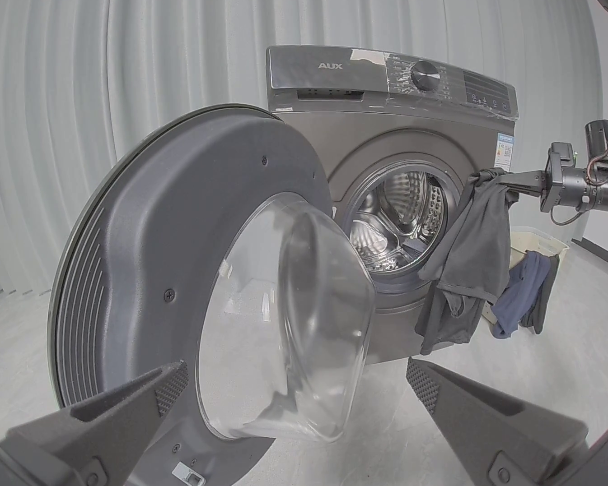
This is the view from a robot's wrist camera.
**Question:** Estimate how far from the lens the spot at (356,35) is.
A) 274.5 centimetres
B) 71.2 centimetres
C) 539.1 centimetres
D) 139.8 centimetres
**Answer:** B) 71.2 centimetres

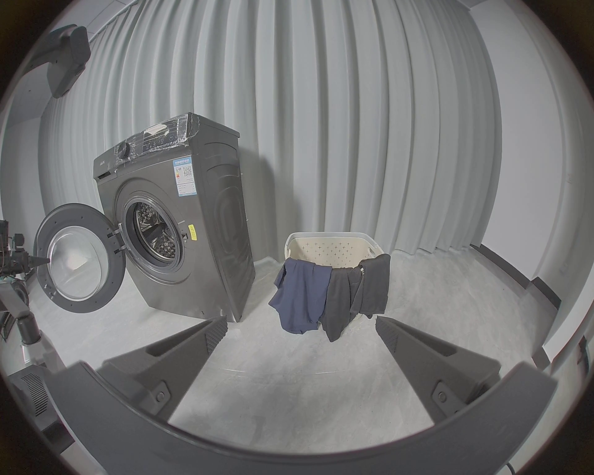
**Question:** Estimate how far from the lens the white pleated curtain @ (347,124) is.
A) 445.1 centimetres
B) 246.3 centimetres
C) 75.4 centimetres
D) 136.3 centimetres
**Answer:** C) 75.4 centimetres

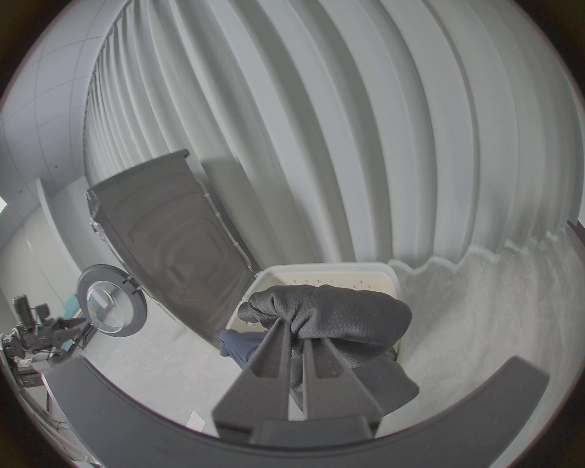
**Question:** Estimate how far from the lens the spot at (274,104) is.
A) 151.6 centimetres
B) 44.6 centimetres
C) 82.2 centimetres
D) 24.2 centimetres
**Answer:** B) 44.6 centimetres

